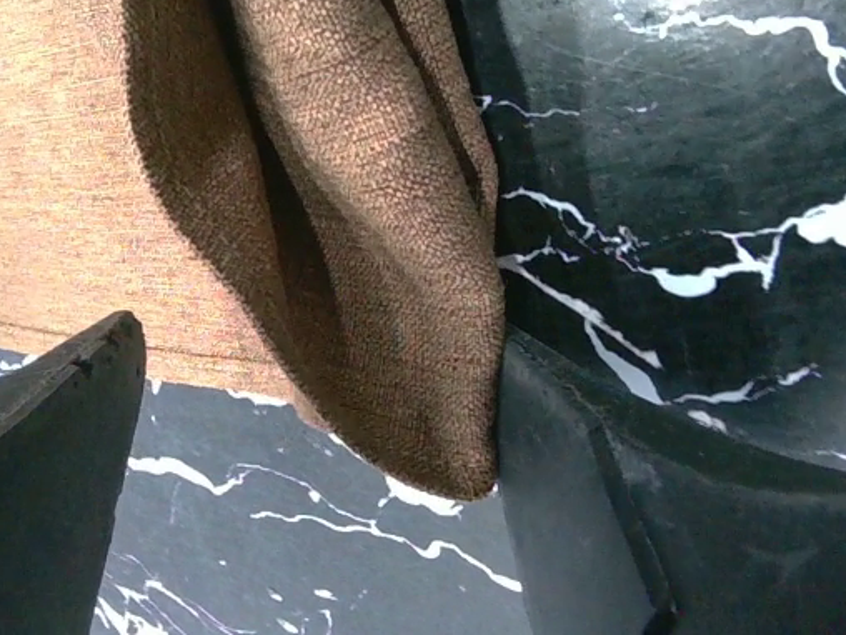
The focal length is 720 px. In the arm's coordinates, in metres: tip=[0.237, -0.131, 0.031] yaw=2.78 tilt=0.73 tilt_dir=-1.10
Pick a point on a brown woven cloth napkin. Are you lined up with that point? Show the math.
Brown woven cloth napkin: at (144, 2)
Spot straight below the gripper: (308, 327)
Offset right in the image ≈ -0.016 m
Offset up in the image ≈ 0.065 m
Image right, in the arm's axes = (cos(yaw), sin(yaw)) = (cos(2.78), sin(2.78)) = (-0.935, 0.354)
Image up, in the arm's axes = (-sin(yaw), cos(yaw)) = (-0.354, -0.935)
Move = offset right × image right + offset up × image up = -0.016 × (-0.935, 0.354) + 0.065 × (-0.354, -0.935) = (-0.008, -0.066) m
Goal = tip + move = (0.237, -0.131) + (-0.008, -0.066) = (0.229, -0.197) m
Length of the move = √((-0.008)² + (-0.066)²) = 0.066 m
Lined up (within 0.02 m)? 0.066 ≥ 0.02, so no
